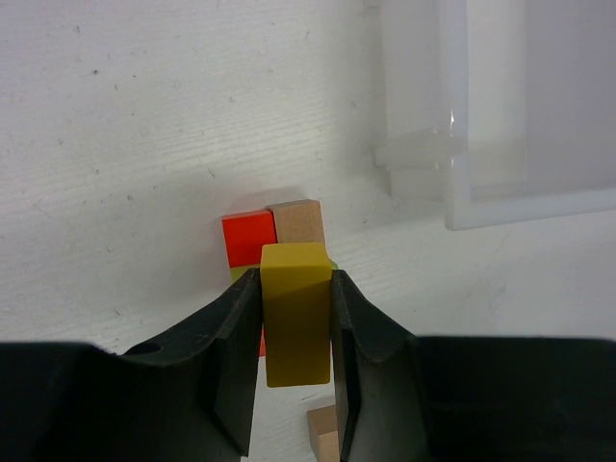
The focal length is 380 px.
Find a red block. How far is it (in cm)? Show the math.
Location: (251, 230)
Opposite edges: (225, 242), (275, 234)
Apparent size = sqrt((275 - 225)^2 + (242 - 234)^2) = 51 px
True size: about 2.7 cm
Depth = focal length * true size / apparent size = 380 * 2.7 / 51 = 20.1 cm
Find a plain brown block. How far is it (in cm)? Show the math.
Location: (298, 221)
Opposite edges: (275, 226), (322, 220)
Apparent size = sqrt((322 - 275)^2 + (226 - 220)^2) = 47 px
True size: about 2.6 cm
Depth = focal length * true size / apparent size = 380 * 2.6 / 47 = 21.0 cm
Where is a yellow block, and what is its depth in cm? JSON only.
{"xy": [295, 269], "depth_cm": 13.1}
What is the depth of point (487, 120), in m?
0.26
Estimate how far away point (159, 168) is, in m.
0.20
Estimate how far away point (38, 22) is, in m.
0.18
